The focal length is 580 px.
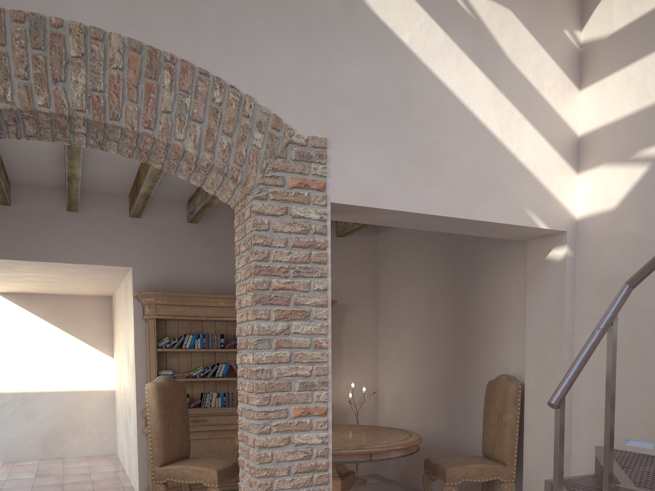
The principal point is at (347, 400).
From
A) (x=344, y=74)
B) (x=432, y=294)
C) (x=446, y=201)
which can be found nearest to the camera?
(x=344, y=74)

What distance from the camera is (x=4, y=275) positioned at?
6012 mm

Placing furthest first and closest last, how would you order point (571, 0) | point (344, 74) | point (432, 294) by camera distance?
1. point (432, 294)
2. point (571, 0)
3. point (344, 74)

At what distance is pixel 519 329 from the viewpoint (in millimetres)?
4592

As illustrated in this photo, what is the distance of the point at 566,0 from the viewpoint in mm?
3876

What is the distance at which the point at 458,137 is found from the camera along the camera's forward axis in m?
3.58

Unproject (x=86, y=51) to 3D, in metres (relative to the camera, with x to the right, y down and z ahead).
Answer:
(-1.20, -1.60, 2.67)

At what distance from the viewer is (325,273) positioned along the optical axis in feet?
10.6

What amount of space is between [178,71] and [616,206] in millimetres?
2746

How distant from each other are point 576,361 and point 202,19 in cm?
246

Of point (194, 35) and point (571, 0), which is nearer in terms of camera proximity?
point (194, 35)

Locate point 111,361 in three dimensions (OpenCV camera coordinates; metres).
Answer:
(-3.34, -0.55, 8.21)

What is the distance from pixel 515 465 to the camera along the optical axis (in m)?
4.48

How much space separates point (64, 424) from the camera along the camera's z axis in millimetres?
8002

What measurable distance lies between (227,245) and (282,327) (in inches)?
122

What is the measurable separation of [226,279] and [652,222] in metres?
3.91

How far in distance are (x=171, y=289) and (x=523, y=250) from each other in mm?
3316

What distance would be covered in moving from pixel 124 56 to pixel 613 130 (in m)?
2.95

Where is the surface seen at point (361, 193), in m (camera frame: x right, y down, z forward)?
(0.08, -1.18, 3.32)

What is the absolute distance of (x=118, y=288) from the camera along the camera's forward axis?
7.11 m

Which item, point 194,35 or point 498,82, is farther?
point 498,82

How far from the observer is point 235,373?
587 cm

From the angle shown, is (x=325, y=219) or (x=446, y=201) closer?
(x=325, y=219)
